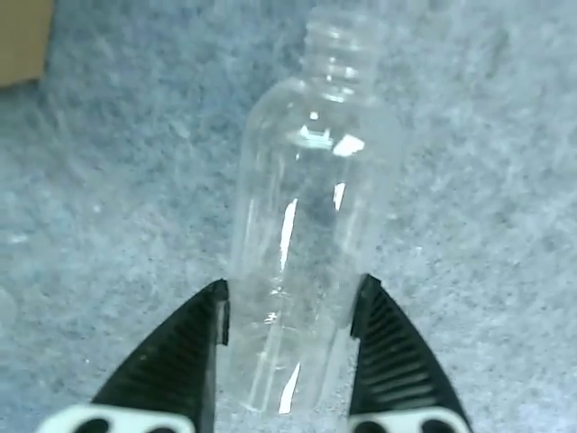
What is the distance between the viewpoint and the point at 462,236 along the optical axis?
13.4 centimetres

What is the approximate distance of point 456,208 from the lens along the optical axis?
0.424 feet

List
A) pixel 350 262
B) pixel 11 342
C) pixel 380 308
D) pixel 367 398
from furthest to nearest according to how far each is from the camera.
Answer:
pixel 11 342, pixel 350 262, pixel 380 308, pixel 367 398

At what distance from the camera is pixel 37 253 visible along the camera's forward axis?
0.142 meters

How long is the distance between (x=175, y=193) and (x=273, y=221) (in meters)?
0.033

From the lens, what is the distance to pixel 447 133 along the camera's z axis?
11.8cm

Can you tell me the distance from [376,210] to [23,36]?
0.107m

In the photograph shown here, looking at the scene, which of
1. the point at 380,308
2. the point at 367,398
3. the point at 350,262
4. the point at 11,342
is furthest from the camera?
the point at 11,342

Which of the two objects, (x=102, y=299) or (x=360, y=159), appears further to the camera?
(x=102, y=299)

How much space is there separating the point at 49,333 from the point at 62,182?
6.8cm

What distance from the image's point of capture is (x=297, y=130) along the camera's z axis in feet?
0.370

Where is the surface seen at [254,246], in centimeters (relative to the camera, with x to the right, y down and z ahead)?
(-1.4, 1.0, 13.1)

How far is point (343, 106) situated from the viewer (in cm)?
11.2

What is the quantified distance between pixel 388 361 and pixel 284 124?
66 mm

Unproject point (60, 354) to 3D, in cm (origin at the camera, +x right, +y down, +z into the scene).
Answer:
(-9.6, 5.6, 16.4)

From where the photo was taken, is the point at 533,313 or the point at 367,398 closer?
the point at 367,398

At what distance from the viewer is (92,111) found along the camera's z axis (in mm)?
119

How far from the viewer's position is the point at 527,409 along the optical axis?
0.170 m

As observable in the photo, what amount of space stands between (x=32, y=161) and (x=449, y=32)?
0.418 feet

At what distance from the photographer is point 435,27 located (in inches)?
4.17

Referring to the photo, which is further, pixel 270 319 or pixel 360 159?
pixel 270 319

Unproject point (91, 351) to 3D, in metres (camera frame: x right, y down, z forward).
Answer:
(-0.083, 0.054, 0.163)

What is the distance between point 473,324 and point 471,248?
0.033 metres
